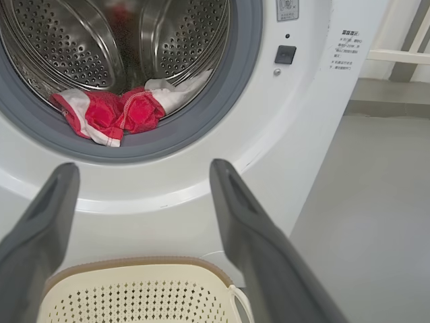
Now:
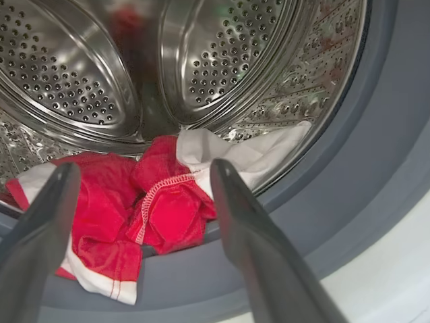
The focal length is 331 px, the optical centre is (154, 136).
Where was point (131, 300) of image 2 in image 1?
[117, 145]
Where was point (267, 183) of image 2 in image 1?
[190, 99]
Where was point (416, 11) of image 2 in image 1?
[231, 9]
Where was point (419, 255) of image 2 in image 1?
[252, 123]
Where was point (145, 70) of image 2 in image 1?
[130, 49]
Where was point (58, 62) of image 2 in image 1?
[70, 39]
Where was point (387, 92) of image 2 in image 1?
[228, 43]
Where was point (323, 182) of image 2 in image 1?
[210, 90]
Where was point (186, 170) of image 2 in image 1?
[148, 93]
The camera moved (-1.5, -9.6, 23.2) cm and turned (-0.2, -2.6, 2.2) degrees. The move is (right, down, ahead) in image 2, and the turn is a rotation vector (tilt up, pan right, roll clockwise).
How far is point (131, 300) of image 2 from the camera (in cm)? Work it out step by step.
Match in image 1: (117, 145)
Lens distortion: small
Without the rotation = (117, 145) rotated by (0.2, 2.6, -2.2) degrees = (132, 145)
Parallax in y = 145 - 300 = -155 px
Pixels from centre = 145 - 136 = 9 px
Depth = (focal length * move down - pixels from centre * move ahead) / parallax = (331 * (-9.6) - 9 * 23.2) / (-155) = (-3177.6 - 208.8) / (-155) = -3386.4 / (-155) = 21.8 cm
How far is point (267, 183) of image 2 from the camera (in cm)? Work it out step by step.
Match in image 1: (190, 99)
Lens distortion: small
Without the rotation = (190, 99) rotated by (0.2, 2.6, -2.2) degrees = (204, 96)
Parallax in y = 96 - 183 = -87 px
Pixels from centre = 96 - 136 = -40 px
Depth = (focal length * move down - pixels from centre * move ahead) / parallax = (331 * (-9.6) - (-40) * 23.2) / (-87) = (-3177.6 - (-928)) / (-87) = -2249.6 / (-87) = 25.9 cm
